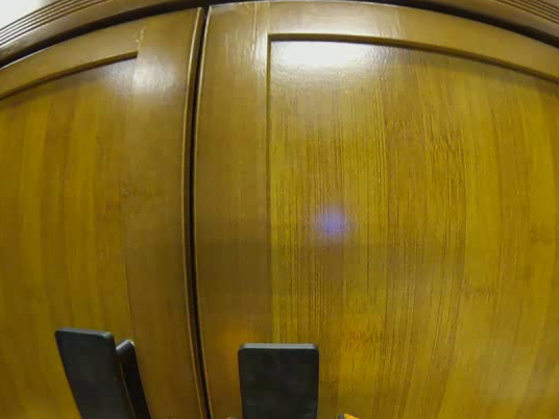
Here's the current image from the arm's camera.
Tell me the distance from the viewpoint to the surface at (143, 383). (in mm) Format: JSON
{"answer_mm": 134}
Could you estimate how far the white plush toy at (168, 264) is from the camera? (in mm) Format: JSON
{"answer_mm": null}
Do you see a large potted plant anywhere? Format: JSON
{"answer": false}
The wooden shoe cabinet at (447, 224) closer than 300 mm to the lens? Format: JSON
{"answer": true}
